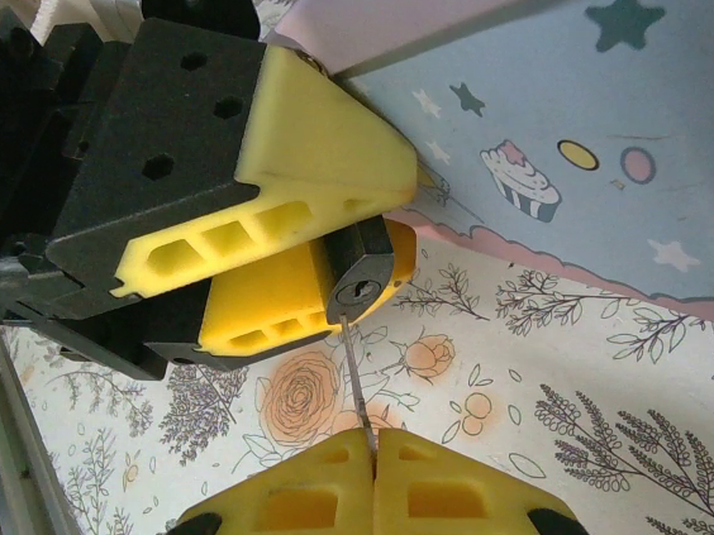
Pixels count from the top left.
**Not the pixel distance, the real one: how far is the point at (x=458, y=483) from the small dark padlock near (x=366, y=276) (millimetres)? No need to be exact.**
54 millimeters

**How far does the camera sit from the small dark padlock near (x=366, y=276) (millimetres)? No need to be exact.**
115 millimeters

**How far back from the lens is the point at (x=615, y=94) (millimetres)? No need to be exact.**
59 millimeters

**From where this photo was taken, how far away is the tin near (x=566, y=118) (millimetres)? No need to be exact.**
68 millimeters

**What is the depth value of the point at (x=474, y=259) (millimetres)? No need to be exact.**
183 millimeters

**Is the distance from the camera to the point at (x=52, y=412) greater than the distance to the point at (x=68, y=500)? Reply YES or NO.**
YES

